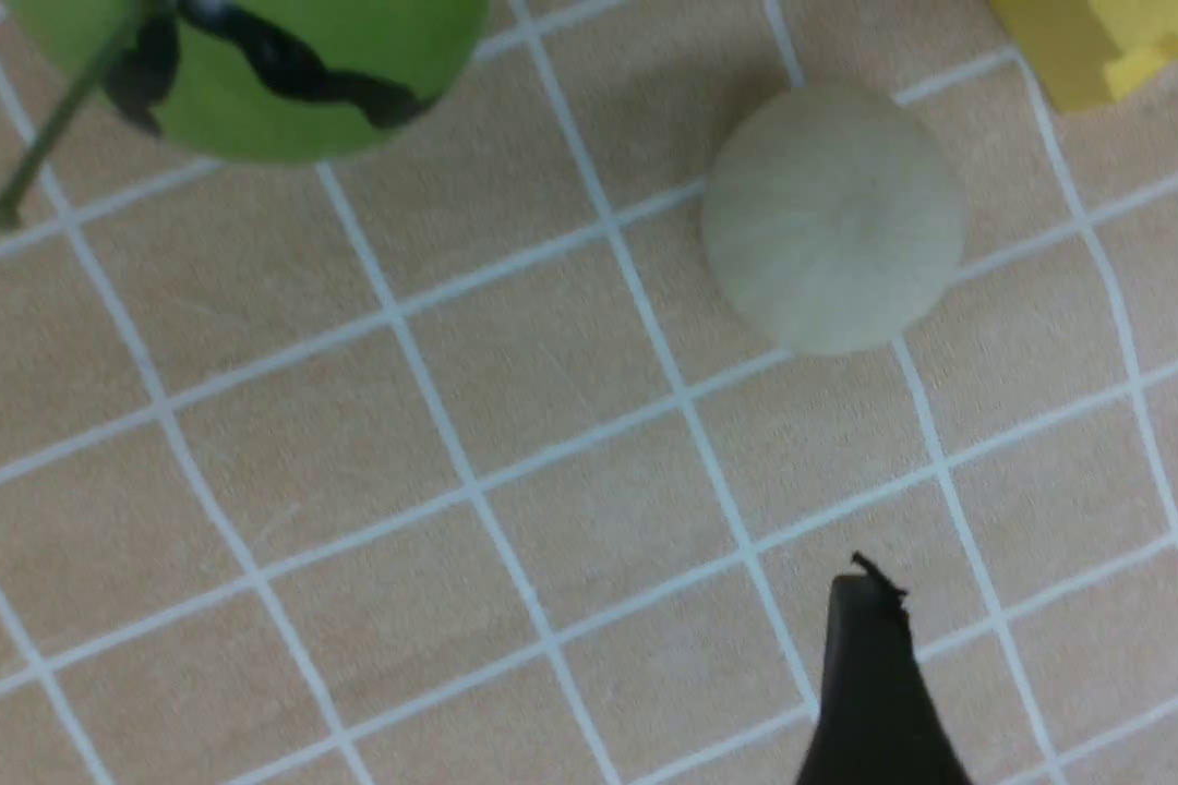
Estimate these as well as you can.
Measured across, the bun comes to 0.056 metres.
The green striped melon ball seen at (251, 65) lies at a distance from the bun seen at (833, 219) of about 0.114 metres.
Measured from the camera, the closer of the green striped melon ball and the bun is the green striped melon ball.
